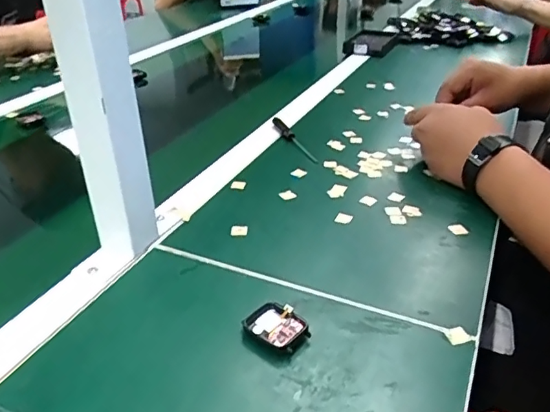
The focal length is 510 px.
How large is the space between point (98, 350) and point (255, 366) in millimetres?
122

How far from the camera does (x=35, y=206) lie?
130.9cm

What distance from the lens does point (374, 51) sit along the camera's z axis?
3.487ft

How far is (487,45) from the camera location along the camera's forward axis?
3.800 feet

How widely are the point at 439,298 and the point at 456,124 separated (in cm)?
21.2

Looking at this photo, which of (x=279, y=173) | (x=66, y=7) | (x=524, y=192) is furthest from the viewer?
(x=279, y=173)

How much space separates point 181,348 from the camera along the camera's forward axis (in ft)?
1.265

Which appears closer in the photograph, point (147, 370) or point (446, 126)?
point (147, 370)

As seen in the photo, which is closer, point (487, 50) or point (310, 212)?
point (310, 212)

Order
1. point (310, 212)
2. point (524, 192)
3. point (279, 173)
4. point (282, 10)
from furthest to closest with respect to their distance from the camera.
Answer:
point (282, 10), point (279, 173), point (310, 212), point (524, 192)

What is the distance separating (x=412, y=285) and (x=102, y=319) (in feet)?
0.870

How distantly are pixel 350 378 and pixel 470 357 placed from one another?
91mm

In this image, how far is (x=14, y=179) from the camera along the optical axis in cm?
127.0

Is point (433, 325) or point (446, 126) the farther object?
point (446, 126)

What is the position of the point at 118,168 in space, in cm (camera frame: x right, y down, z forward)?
(-13.1, -3.2, 42.8)

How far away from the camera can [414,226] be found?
0.522 m

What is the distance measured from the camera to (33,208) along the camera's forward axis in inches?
52.03

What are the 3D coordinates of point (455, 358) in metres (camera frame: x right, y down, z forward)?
(0.132, 0.111, 0.374)

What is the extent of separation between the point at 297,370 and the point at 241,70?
5.041 ft

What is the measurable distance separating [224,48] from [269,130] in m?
1.007

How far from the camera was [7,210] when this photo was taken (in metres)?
1.331

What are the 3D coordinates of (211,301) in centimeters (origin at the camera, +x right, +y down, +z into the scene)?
(-5.3, 8.0, 42.9)

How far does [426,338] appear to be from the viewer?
39.0cm
